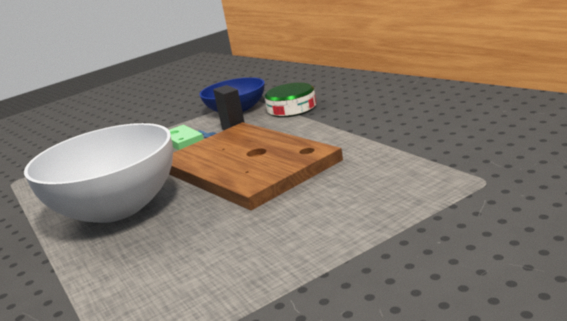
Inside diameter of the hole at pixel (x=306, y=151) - 2.1cm
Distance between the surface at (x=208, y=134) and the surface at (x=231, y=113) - 5.9cm
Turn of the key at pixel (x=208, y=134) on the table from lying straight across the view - 54°
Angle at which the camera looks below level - 23°
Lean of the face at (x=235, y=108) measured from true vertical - 0°
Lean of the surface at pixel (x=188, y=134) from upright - 90°
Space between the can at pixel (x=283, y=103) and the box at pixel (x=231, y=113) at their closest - 5.9cm
